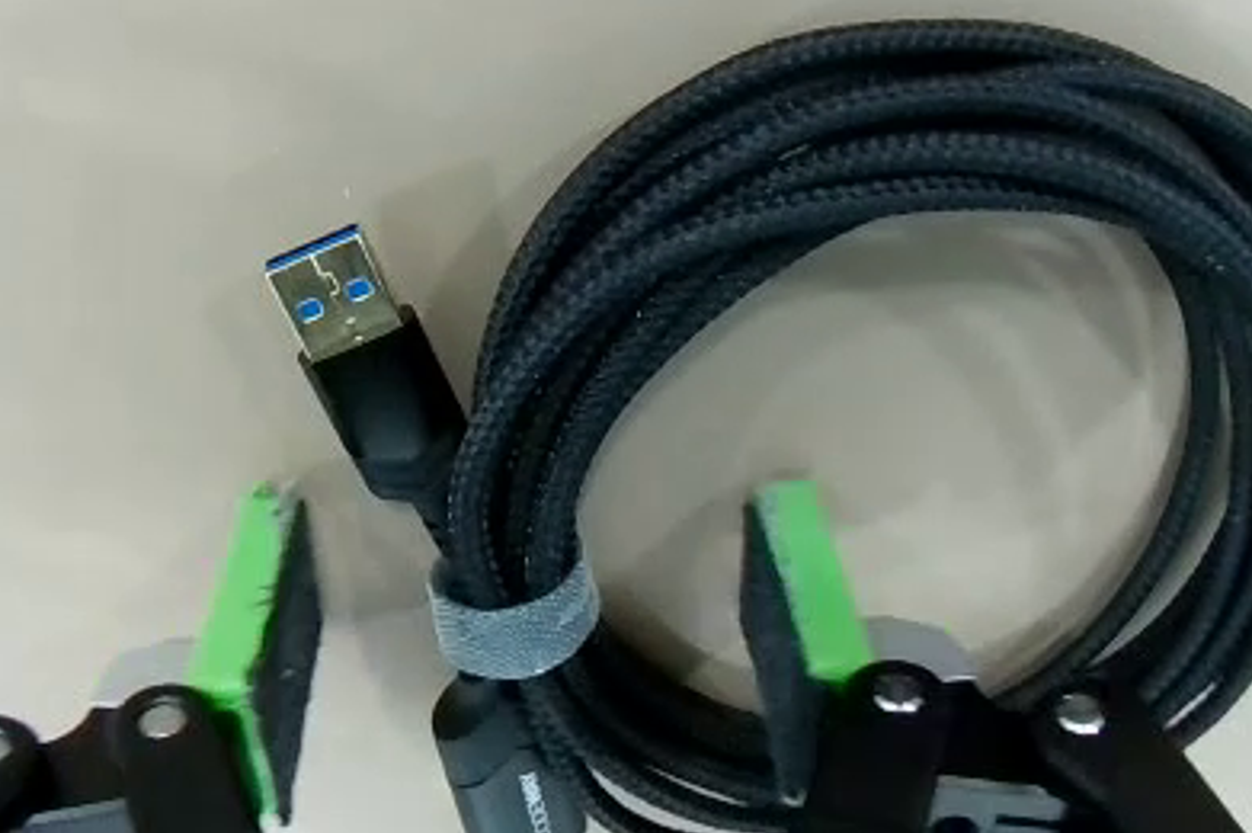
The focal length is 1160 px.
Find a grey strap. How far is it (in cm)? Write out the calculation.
Pixel: (529, 639)
Endpoints: (437, 622), (597, 618)
Span in pixels = sqrt((597 - 437)^2 + (622 - 618)^2) = 160 px
True span: about 2.0 cm
Depth = focal length * true span / span in pixels = 1160 * 2.0 / 160 = 14.5 cm
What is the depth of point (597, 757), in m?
0.147
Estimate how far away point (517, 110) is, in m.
0.136
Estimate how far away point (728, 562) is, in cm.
15.5
